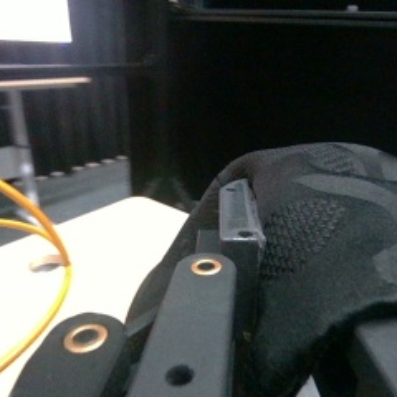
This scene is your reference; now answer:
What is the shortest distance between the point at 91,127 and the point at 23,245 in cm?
209.8

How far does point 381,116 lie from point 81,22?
1.896 metres

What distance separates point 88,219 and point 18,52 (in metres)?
1.792

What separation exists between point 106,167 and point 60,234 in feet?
7.208

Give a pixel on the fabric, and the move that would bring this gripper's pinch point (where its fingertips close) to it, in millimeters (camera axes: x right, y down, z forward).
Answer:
(369, 240), offset (18, 1, -42)

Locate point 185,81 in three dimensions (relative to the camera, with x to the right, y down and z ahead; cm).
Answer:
(-5.2, -50.6, 156.7)

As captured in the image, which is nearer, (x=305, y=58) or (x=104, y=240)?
(x=104, y=240)

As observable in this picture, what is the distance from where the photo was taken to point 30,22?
64.58 inches

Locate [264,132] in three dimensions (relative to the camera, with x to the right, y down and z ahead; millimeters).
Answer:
(265, -263, 1435)

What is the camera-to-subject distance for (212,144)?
1.599m

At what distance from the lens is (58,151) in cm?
241.0

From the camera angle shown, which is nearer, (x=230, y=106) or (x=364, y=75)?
(x=364, y=75)

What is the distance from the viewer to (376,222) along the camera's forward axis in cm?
7.3

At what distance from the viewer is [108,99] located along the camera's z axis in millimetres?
2530

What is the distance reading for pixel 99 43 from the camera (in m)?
2.394

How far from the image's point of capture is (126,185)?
241.8 cm

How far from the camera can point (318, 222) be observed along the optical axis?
78 millimetres

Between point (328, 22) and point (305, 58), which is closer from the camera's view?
point (328, 22)
